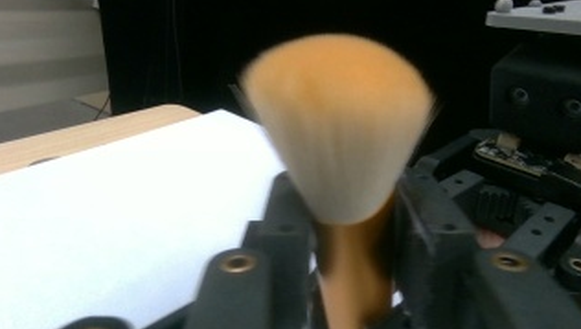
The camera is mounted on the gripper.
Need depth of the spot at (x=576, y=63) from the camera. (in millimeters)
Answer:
139 mm
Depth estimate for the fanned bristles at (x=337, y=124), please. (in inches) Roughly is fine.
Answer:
3 in
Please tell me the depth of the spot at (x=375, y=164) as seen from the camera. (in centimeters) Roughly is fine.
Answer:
7 cm
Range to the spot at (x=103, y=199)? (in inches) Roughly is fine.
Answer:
15 in
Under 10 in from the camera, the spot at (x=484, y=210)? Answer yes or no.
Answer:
yes
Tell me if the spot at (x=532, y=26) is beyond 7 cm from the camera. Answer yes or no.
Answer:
yes
